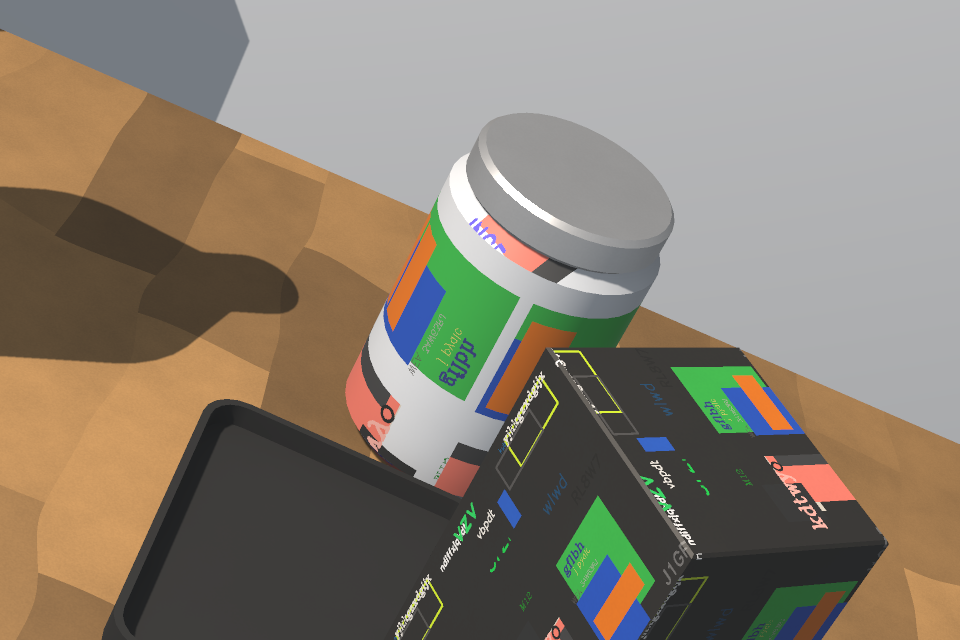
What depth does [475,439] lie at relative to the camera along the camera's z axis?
799mm

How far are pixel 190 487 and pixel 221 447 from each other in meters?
0.027

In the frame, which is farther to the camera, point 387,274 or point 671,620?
point 387,274

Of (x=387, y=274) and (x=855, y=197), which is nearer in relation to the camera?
(x=387, y=274)

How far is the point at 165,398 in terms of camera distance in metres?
0.799

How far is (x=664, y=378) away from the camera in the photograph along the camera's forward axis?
57.7 cm

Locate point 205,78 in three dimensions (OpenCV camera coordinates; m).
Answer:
(-0.125, -0.110, 1.029)

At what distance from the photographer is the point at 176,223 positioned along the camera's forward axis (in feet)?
2.908

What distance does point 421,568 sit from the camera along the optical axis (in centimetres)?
77.9

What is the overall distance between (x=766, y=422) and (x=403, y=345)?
9.47 inches

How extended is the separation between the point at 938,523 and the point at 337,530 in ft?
0.969

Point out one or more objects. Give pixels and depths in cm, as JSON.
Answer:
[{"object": "jar", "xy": [505, 289], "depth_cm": 76.5}]

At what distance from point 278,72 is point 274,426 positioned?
0.895 ft

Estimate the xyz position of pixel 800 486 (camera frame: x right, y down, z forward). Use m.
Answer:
(0.080, 0.042, 0.563)

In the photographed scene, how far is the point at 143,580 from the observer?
718 mm

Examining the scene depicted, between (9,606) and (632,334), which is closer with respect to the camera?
(9,606)

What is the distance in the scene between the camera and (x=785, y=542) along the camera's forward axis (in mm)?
542

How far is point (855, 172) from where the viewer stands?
40.13 inches
